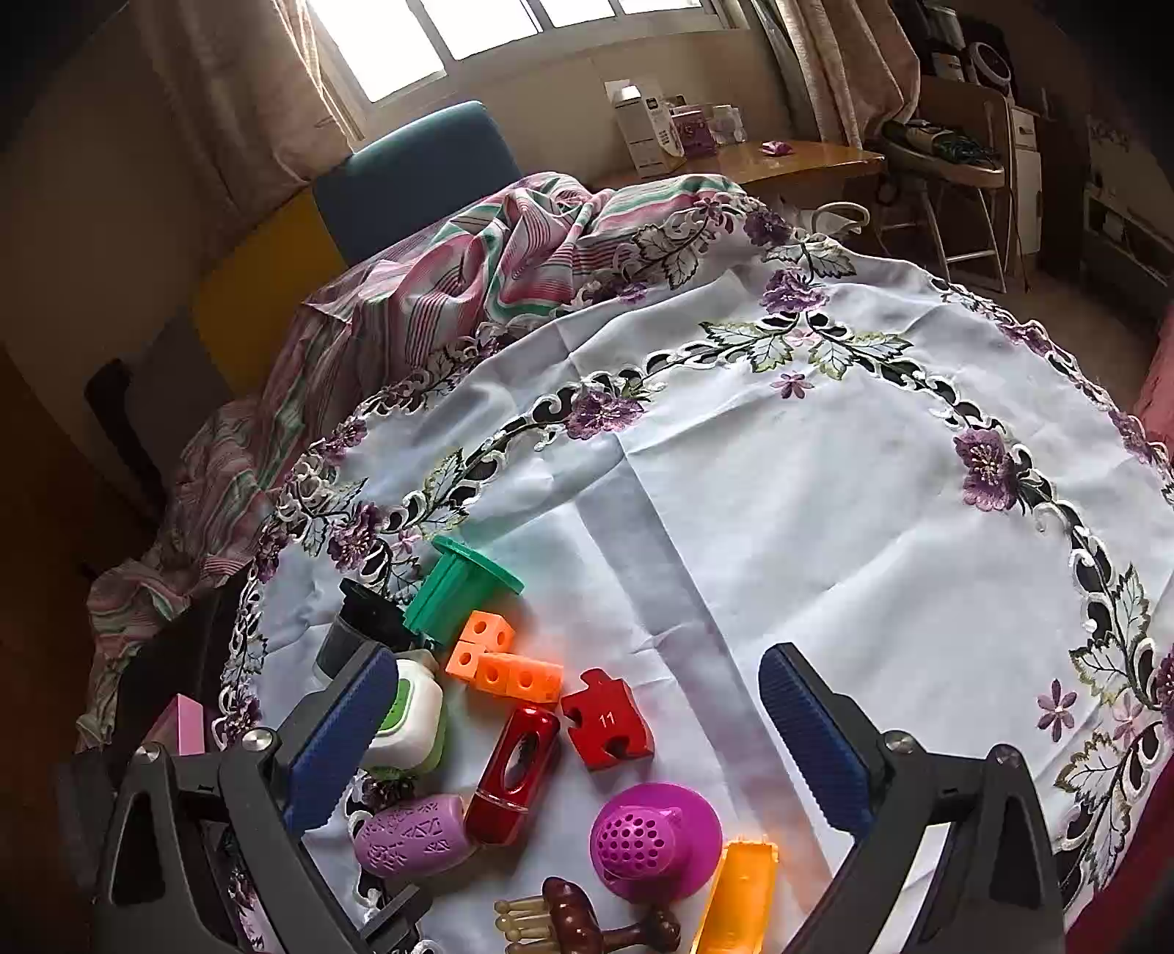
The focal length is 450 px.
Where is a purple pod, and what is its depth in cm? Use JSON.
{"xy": [413, 839], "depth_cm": 16.3}
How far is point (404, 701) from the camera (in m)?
0.200
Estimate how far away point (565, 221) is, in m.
0.443
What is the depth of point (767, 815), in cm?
14.3
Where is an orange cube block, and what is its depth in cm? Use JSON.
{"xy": [486, 630], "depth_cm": 23.7}
